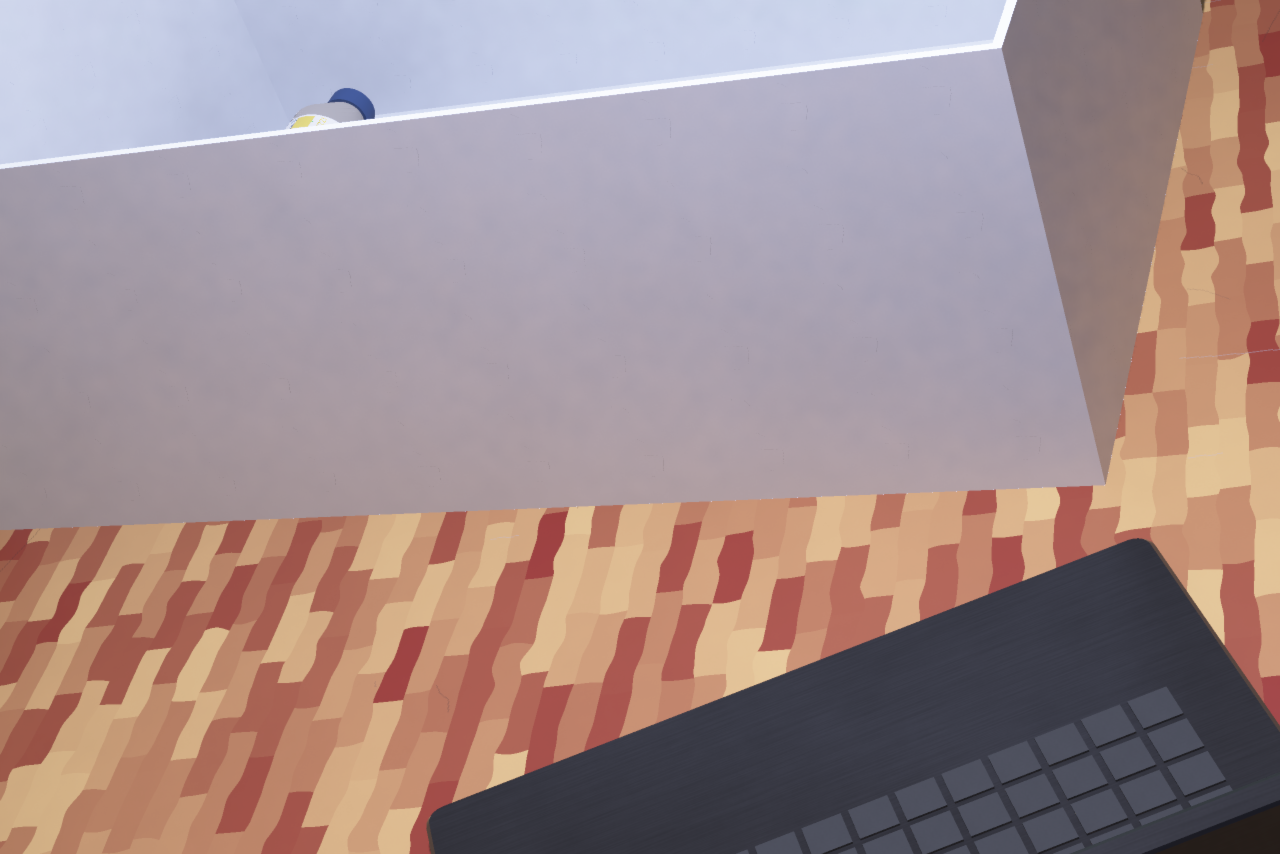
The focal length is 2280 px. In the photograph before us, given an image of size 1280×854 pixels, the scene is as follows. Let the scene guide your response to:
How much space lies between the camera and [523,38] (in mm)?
1414

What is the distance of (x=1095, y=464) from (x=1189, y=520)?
0.05m

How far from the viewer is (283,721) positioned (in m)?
1.03

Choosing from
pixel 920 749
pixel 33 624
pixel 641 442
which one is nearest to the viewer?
pixel 920 749

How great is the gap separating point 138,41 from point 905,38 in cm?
45.6

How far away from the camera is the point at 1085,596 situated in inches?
36.30

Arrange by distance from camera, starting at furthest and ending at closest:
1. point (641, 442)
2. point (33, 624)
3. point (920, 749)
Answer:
point (33, 624) > point (641, 442) > point (920, 749)

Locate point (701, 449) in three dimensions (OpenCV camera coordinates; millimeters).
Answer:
(28, 10, 1045)

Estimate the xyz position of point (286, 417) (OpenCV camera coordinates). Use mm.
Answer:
(-172, -5, 1111)

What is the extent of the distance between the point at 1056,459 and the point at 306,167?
0.35 m

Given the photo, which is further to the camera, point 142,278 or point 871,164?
point 142,278

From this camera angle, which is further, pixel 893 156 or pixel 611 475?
pixel 611 475

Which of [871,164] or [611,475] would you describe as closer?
[871,164]

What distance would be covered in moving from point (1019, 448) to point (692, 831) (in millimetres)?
231

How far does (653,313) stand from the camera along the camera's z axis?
1000 mm

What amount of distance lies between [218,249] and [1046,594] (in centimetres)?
40.8

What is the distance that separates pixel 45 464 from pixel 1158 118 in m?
0.60

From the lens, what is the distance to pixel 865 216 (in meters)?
0.93

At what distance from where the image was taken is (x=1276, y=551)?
92.6 centimetres

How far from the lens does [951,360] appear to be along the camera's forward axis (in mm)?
970

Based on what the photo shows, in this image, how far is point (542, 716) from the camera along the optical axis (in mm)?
982

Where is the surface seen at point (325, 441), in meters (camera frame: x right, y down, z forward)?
(-0.153, 0.007, 1.114)

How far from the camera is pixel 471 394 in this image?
1.06 m
